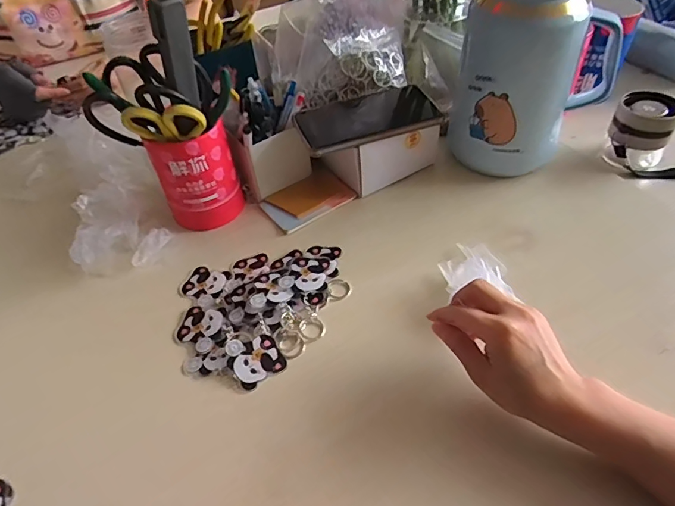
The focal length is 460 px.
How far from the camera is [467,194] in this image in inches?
22.00

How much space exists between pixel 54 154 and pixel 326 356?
0.529m

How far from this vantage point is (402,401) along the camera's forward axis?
374 millimetres

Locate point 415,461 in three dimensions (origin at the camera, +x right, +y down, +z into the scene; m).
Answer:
(0.060, 0.161, 0.354)

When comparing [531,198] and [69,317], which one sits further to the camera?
[531,198]

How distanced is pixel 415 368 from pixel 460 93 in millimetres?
347

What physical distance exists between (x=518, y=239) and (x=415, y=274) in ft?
0.397

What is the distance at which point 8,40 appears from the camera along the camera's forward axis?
83.3 cm

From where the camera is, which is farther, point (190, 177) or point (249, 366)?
point (190, 177)

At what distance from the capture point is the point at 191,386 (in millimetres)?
412

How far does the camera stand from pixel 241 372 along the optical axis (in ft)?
1.355

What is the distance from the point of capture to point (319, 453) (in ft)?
1.200

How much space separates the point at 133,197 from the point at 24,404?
242mm

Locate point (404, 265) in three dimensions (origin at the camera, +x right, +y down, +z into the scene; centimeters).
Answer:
(7.2, 1.4, 49.5)

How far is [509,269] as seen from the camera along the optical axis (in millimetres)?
474

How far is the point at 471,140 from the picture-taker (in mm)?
561

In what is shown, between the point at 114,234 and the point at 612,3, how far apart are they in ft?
2.283

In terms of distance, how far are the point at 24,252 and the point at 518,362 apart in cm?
56.0

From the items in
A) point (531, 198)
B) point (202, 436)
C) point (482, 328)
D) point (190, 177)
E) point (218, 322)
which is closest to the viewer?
point (482, 328)

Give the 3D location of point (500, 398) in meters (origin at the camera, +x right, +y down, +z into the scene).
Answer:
(0.121, 0.108, 0.341)

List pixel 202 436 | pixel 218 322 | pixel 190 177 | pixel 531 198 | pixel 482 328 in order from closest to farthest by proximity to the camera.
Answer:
pixel 482 328, pixel 202 436, pixel 218 322, pixel 190 177, pixel 531 198

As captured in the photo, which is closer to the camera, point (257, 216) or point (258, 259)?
point (258, 259)

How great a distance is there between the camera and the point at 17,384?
1.429 ft
